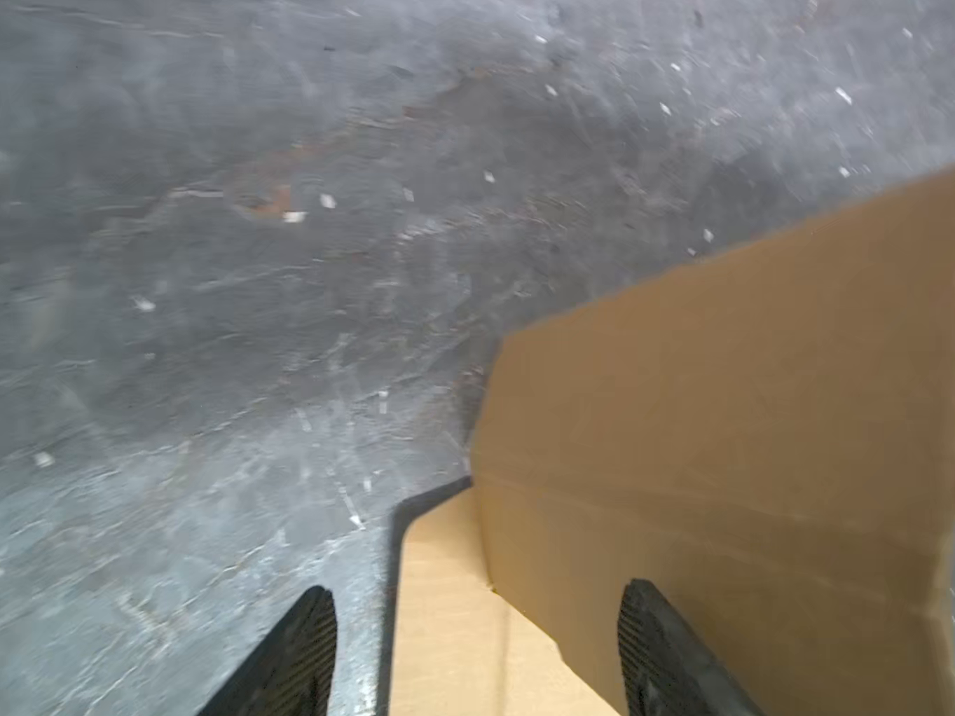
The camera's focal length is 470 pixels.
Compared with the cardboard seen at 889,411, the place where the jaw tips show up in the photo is lower.
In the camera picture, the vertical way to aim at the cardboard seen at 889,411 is up.
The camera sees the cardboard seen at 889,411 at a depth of 7 centimetres.
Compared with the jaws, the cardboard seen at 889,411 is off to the right.
